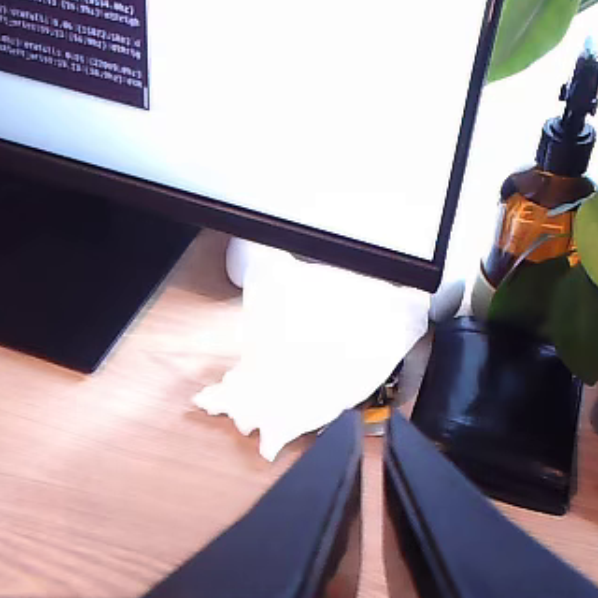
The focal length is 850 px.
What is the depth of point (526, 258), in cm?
49.1
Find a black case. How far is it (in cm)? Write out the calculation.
Location: (498, 402)
Edges: (421, 390), (574, 433)
Size in pixels = sqrt((574 - 421)^2 + (433 - 390)^2) = 159 px
Actual size: about 8.8 cm
Depth = focal length * actual size / size in pixels = 850 * 8.8 / 159 = 47.0 cm
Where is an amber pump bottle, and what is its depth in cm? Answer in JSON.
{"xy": [535, 232], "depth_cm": 47.9}
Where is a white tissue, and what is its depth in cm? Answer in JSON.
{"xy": [331, 331], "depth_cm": 47.9}
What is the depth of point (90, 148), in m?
0.437
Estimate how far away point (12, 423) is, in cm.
47.3
